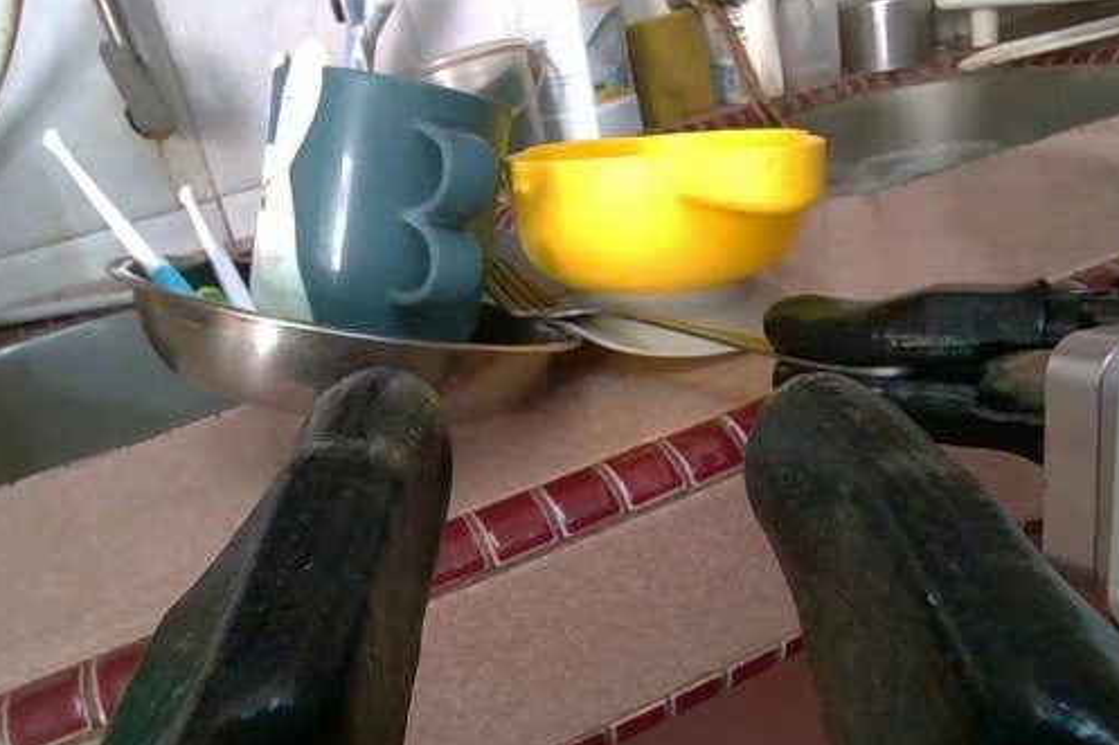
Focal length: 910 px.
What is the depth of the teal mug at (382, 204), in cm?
26.9
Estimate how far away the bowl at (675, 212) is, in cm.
30.5
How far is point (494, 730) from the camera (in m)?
0.25
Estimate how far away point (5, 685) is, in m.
0.22
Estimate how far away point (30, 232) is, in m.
0.68
